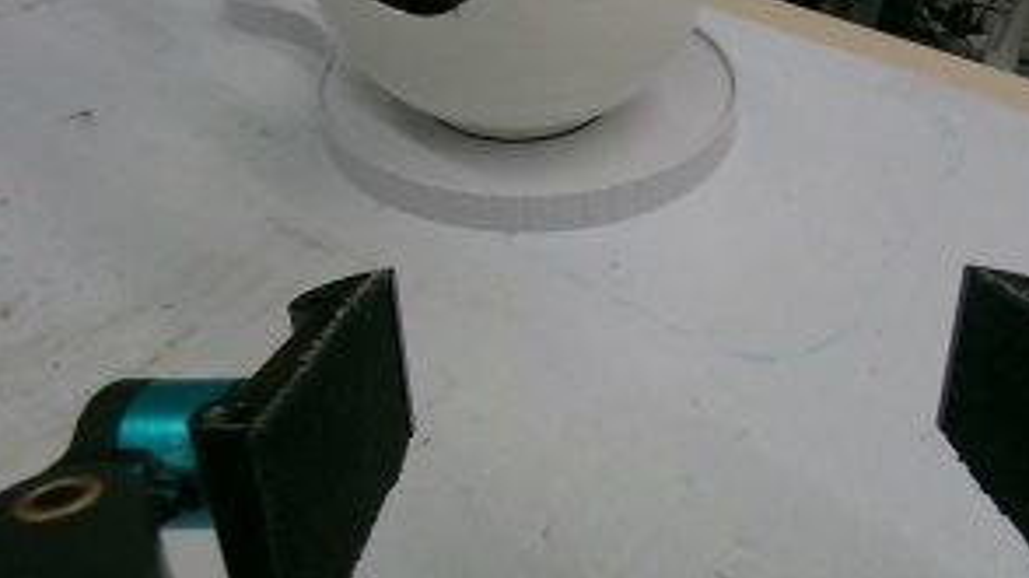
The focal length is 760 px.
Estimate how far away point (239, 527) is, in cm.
7.4
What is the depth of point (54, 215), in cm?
25.8
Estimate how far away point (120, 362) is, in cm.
21.5
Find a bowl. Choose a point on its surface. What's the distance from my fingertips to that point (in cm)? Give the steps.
Where the fingertips would meet: at (675, 401), depth ≈ 11.2 cm
Bowl: at (547, 36), depth ≈ 22.3 cm
Ahead = object depth - fingertip depth = 22.3 - 11.2 = 11.1 cm
Right of the fingertips ≈ -2.8 cm
Down from the fingertips ≈ -10.0 cm
Total distance = √(ahead² + right² + down²) = √(11.1² + (-2.8)² + (-10.0)²) = 15.2 cm
